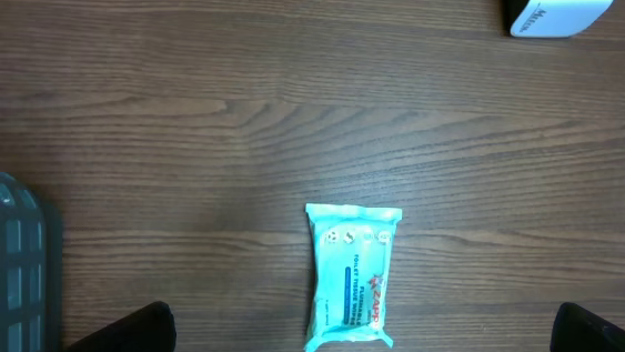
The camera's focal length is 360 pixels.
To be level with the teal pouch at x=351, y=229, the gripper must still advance 207 millimetres.
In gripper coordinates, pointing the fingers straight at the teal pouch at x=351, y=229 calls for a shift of 6 millimetres left and 98 millimetres down.
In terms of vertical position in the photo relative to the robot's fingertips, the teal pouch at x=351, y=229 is further up.
